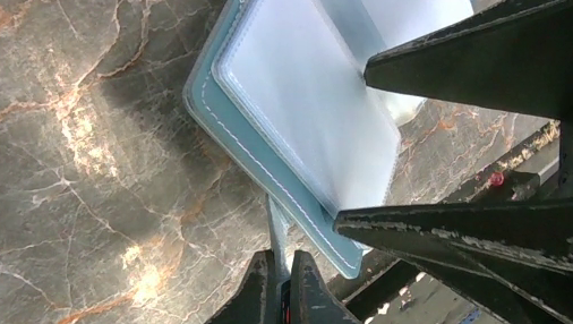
Input: Checking: how far is pixel x=197, y=162 from my camera right now? Reply in plain English.
Output: From the lens, pixel x=197, y=162 is about 6.6 inches away.
Input: Estimate how far from the lens pixel x=316, y=204 is. Reply in plain English.
Output: The depth of pixel x=316, y=204 is 6.6 inches.
Input: depth of pixel x=282, y=305
Reply in plain English.
Output: From the viewpoint of this photo, pixel x=282, y=305 is 4.1 inches away.
Input: Camera distance of pixel x=116, y=228? Reply in plain English.
Output: From where the picture was taken, pixel x=116, y=228 is about 6.0 inches away.
Input: distance from camera to pixel x=2, y=122? Reply in plain English.
Output: From the viewpoint of this photo, pixel x=2, y=122 is 5.1 inches away.
Input: Determine whether pixel x=445, y=97 is located at a distance greater than 5.2 inches from the camera.
Output: yep
Input: Please estimate how far pixel x=197, y=162 lies from pixel x=316, y=204. Reply in plain English.
Output: In the real scene, pixel x=197, y=162 and pixel x=316, y=204 are separated by 1.7 inches, point to point.
Input: please estimate depth for pixel x=280, y=178
Reply in plain English.
Output: The distance from the camera to pixel x=280, y=178 is 6.0 inches.
